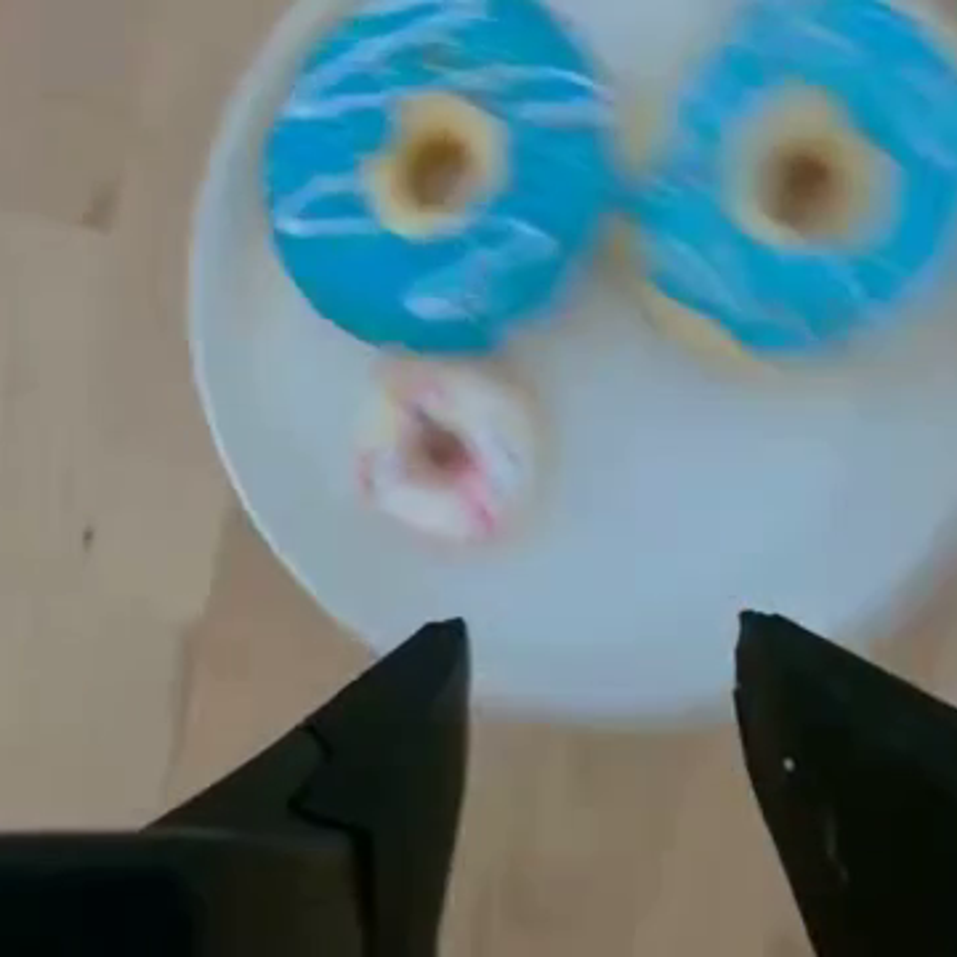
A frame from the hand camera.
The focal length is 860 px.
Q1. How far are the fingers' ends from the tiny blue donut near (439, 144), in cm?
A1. Approximately 12.0 cm.

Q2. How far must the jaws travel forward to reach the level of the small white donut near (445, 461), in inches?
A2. 3.7 in or so.

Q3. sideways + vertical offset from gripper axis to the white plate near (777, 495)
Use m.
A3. It's 0.055 m to the right and 0.020 m down in the gripper's frame.

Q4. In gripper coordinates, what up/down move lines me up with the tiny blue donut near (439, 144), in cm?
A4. It's 6.1 cm up.

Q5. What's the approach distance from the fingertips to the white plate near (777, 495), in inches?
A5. Something like 4.2 in.

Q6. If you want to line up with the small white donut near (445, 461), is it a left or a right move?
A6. My answer: left.

